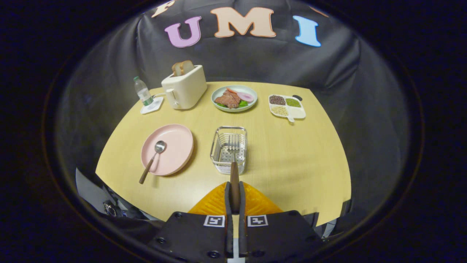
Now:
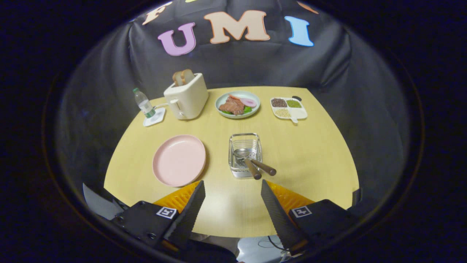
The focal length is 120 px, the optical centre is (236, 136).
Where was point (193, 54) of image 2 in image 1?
[198, 47]
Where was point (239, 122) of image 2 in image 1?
[233, 116]
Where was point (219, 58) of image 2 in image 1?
[223, 51]
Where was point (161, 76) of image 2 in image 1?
[165, 66]
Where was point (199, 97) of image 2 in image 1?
[196, 88]
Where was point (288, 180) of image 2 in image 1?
[275, 181]
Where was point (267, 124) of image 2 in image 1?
[262, 121]
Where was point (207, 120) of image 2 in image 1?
[201, 112]
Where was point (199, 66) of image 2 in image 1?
[202, 59]
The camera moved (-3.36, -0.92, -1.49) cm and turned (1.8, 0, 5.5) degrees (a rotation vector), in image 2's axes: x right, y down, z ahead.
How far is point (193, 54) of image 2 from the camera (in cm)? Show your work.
Match in image 1: (198, 47)
Lens distortion: too large to triangulate
Estimated depth ≈ 56.9 cm
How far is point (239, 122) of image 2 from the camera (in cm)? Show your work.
Match in image 1: (233, 116)
Lens distortion: small
With the camera's turn undone = (233, 116) rotated by (-1.8, 0, -5.5) degrees = (231, 120)
Shift in x = 231 - 239 = -8 px, too small to triangulate
Estimated depth ≈ 49.4 cm
